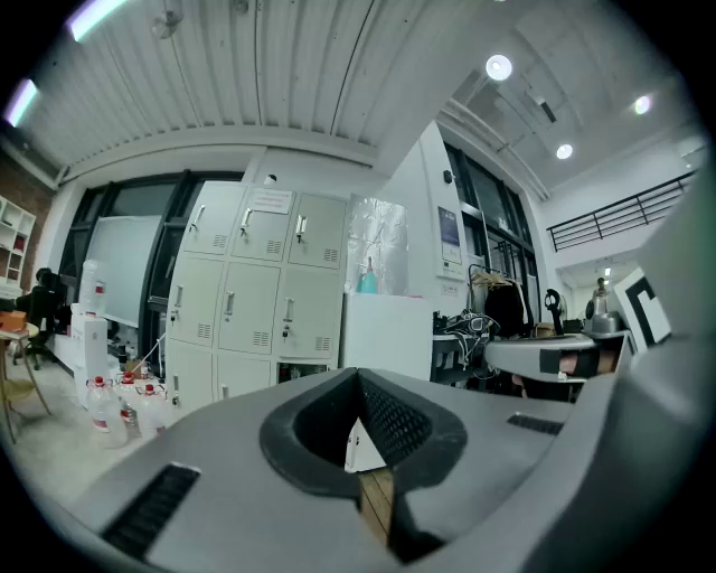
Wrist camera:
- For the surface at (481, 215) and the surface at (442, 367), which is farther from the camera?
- The surface at (481, 215)
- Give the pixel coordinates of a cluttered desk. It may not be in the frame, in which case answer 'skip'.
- (452, 334)
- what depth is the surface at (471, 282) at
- 1757 millimetres
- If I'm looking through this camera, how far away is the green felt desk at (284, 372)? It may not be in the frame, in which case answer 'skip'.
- skip
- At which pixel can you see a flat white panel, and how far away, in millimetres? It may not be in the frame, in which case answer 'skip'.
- (387, 332), 843 millimetres
